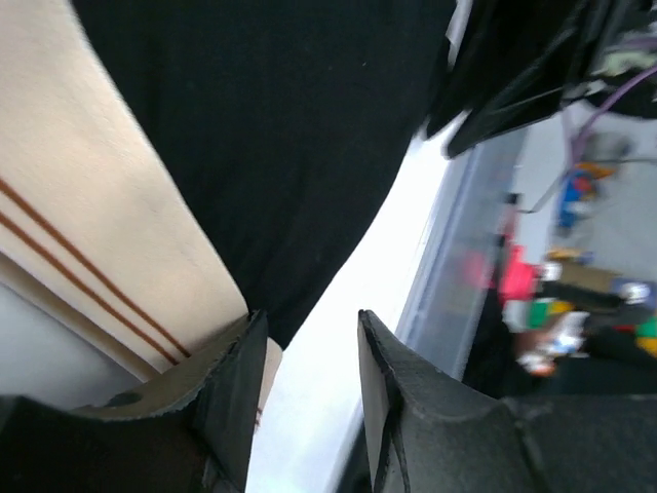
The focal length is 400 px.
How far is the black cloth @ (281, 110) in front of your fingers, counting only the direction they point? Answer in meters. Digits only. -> 0.049
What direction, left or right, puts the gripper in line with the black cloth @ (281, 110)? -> left
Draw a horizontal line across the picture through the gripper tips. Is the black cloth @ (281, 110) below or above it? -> above
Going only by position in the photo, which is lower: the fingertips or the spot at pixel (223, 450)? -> the spot at pixel (223, 450)
